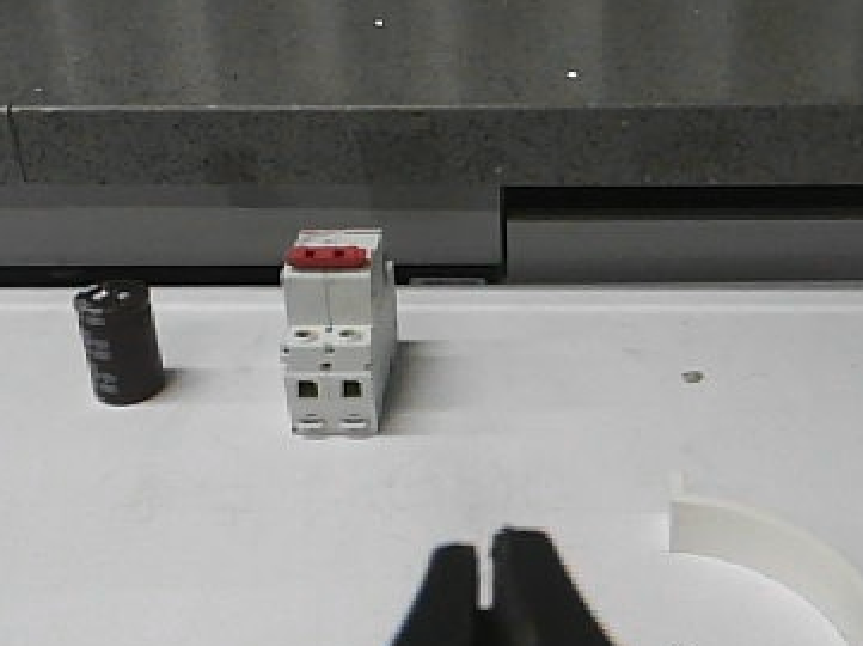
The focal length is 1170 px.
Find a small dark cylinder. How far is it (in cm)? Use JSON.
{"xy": [118, 333], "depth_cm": 48.6}
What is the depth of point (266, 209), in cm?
58.4
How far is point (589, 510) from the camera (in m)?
0.42
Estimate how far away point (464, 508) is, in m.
0.43
